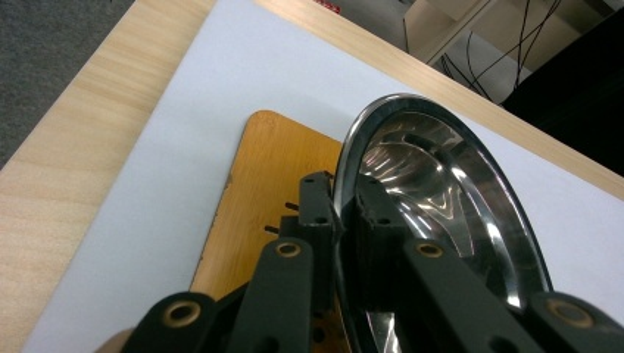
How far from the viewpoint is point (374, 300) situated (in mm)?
77

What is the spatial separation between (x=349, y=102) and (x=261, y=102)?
6.7 cm

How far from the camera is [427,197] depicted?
163 millimetres

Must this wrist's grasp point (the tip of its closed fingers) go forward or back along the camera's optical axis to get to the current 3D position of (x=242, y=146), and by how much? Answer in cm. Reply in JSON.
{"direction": "forward", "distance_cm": 4.5}

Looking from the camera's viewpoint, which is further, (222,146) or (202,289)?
(222,146)

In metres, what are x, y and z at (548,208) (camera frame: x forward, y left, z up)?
(0.278, -0.208, -0.027)

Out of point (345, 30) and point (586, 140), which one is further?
point (586, 140)

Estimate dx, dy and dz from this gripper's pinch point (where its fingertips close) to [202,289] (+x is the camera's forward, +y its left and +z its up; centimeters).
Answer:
(0.7, 5.1, -3.5)

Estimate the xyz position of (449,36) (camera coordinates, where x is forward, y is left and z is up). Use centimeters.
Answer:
(150.7, -65.9, 67.2)

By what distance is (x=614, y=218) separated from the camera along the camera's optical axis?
1.081 feet

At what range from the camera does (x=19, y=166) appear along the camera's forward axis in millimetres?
132

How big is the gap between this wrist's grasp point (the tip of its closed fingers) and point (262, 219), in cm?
4.6

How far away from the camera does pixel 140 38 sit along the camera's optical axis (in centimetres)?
19.1

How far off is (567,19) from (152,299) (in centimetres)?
184.2

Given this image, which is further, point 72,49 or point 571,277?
point 72,49

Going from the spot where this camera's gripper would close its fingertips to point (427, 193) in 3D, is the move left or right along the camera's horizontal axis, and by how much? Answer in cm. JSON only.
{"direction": "right", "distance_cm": 5.0}

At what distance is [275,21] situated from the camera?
0.226 meters

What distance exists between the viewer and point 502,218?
6.44 inches

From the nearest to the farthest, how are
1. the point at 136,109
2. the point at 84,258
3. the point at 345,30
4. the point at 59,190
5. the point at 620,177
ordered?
the point at 84,258
the point at 59,190
the point at 136,109
the point at 345,30
the point at 620,177

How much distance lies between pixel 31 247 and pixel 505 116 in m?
0.439

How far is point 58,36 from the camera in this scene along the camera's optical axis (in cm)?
86.2

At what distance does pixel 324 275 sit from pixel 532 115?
1.733 meters

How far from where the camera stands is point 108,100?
0.163 meters

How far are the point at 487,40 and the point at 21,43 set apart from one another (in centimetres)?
174.3

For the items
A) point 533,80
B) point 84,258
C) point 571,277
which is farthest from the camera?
point 533,80

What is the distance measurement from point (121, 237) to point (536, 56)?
1881 millimetres

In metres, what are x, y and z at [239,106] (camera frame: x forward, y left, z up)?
(0.174, 0.039, 0.039)
